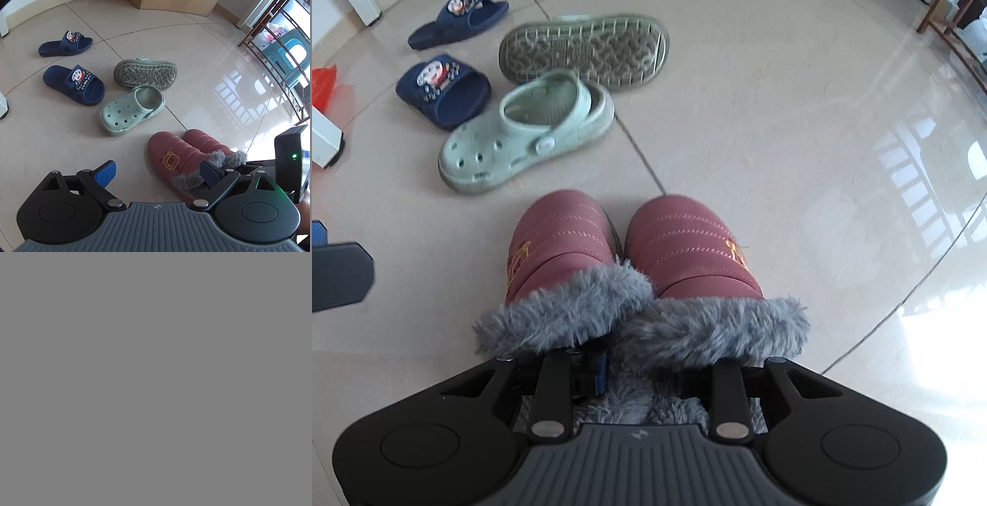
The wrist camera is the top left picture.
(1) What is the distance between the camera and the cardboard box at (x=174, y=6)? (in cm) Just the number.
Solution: 66.3
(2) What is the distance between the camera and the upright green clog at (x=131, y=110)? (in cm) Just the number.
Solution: 28.5
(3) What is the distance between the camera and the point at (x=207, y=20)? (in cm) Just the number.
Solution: 81.7
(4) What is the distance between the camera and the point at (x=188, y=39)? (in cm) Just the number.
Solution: 57.7
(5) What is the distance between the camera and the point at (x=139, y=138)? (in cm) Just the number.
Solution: 32.2
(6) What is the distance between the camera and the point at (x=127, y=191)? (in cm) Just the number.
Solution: 27.2
